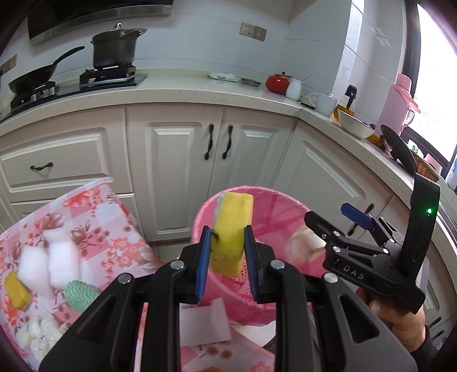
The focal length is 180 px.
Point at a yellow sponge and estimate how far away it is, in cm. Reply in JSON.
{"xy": [235, 213], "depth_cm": 13.7}
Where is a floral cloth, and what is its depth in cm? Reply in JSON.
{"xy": [100, 226], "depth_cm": 26.8}
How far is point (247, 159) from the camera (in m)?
0.667
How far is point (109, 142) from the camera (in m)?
0.431
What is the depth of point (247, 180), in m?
0.744
